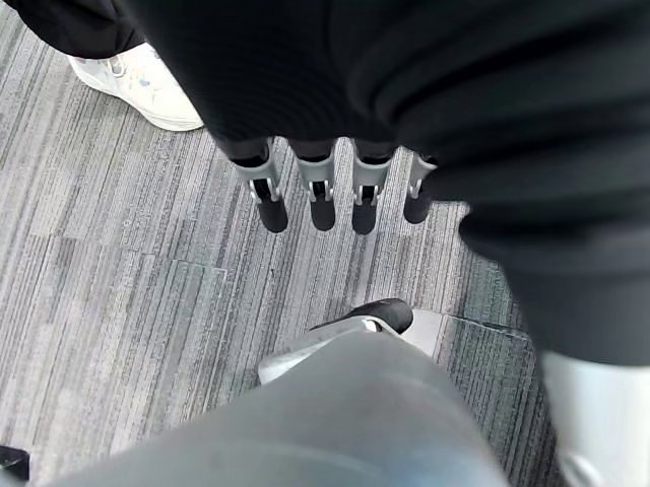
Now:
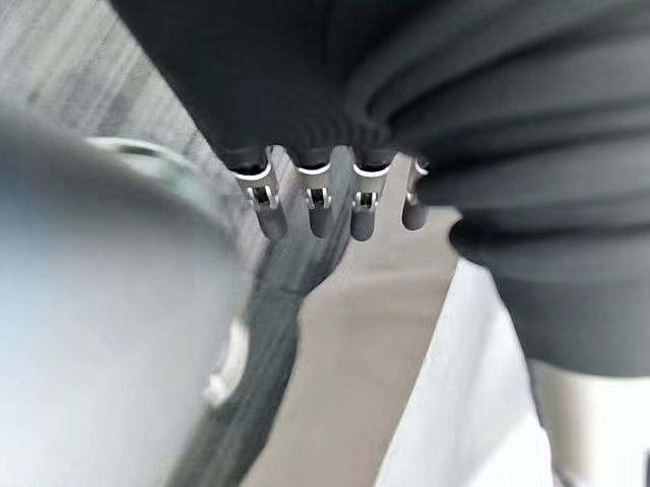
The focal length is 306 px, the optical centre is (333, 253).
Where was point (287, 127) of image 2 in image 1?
on the gripper
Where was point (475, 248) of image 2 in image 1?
on the gripper
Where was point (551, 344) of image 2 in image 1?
on the gripper
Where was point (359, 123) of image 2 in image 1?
on the gripper
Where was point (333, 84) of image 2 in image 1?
on the gripper
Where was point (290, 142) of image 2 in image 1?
on the gripper
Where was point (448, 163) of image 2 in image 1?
on the gripper
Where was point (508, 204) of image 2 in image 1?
on the gripper
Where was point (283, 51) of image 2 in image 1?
on the gripper
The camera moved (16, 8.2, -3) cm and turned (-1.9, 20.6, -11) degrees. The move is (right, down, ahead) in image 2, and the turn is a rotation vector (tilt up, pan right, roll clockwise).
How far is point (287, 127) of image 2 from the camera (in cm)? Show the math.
Match in image 1: it moves with the camera, so can't triangulate
Depth ≈ 8.2 cm
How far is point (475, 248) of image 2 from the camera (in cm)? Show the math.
Match in image 1: it moves with the camera, so can't triangulate
Depth ≈ 7.2 cm
